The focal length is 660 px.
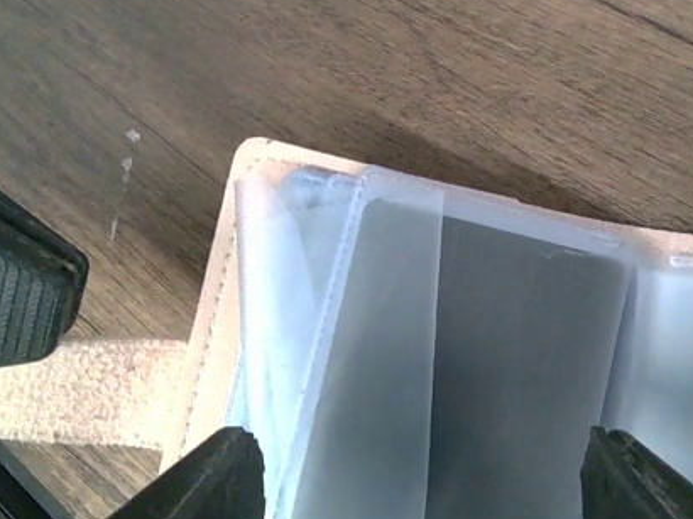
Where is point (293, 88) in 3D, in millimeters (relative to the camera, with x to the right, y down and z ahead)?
(-14, -44, 172)

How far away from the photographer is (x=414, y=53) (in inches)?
6.29

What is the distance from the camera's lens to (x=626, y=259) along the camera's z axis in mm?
130

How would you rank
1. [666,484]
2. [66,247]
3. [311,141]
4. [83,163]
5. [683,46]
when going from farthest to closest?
[83,163]
[311,141]
[683,46]
[66,247]
[666,484]

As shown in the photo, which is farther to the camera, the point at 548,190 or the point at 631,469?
the point at 548,190

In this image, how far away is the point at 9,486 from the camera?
0.656 feet

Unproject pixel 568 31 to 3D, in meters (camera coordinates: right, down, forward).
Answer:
(0.051, -0.053, 0.146)

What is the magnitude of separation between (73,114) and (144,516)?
15.8 centimetres

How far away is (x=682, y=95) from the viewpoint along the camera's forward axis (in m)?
0.13

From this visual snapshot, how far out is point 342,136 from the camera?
0.17 meters

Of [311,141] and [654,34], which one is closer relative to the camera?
[654,34]

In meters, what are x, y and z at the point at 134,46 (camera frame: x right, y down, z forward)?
(-0.061, -0.062, 0.194)

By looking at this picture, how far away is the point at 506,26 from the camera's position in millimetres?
152

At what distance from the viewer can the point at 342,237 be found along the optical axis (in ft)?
0.39

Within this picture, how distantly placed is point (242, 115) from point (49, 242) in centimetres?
7.7

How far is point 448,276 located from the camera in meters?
0.12

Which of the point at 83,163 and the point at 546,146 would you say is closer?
the point at 546,146

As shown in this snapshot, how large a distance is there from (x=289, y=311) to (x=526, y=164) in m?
0.07

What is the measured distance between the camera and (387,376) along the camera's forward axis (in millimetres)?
117

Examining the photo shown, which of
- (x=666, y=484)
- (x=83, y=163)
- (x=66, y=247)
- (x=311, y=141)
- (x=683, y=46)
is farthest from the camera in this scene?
(x=83, y=163)

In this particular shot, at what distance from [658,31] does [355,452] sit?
11.0 centimetres

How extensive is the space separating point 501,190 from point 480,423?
55mm
